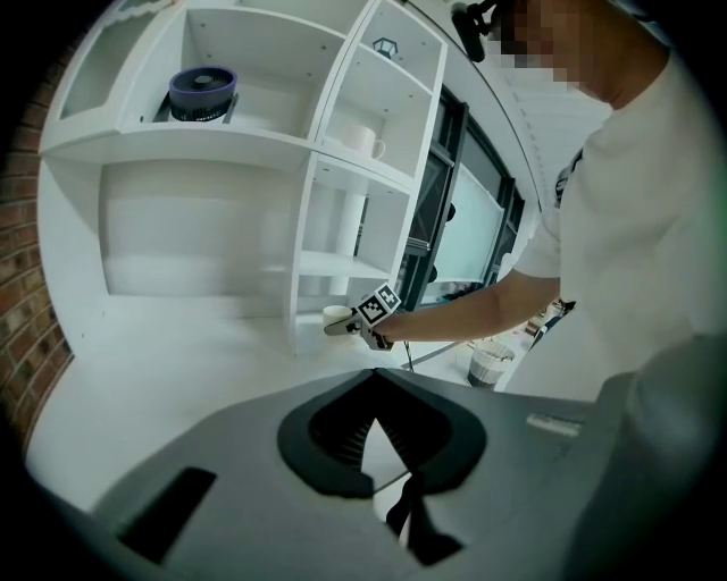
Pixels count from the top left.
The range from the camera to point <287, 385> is 35.2 cm.
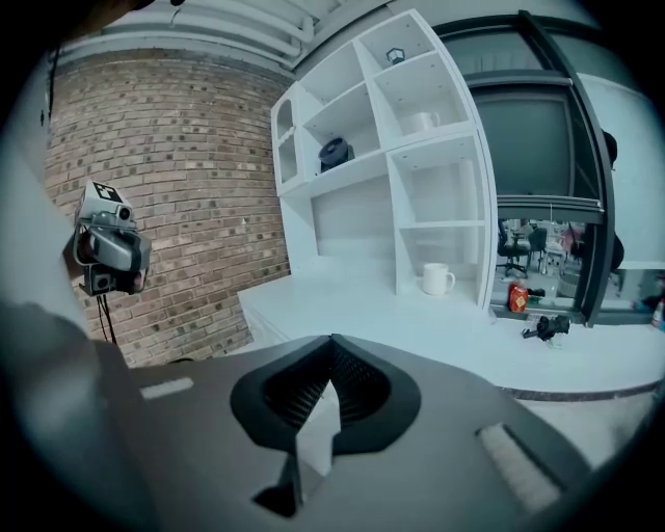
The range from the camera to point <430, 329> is 33.3 cm.
